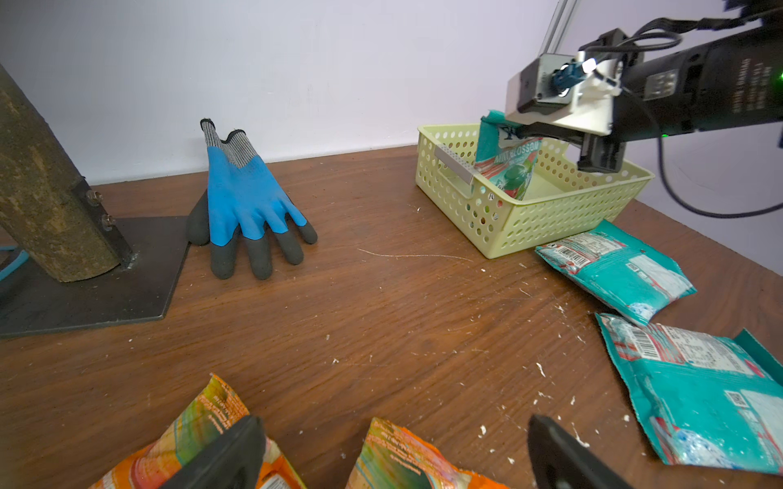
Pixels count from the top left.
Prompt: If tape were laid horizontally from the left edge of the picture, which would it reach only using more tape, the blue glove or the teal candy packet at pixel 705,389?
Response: the teal candy packet

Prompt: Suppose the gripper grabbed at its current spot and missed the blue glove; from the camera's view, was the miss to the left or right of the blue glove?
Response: right

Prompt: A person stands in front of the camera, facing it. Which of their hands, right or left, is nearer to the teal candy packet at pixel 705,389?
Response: left

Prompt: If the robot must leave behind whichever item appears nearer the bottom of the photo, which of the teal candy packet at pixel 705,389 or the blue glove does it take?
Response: the blue glove

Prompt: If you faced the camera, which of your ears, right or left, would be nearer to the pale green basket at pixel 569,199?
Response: left

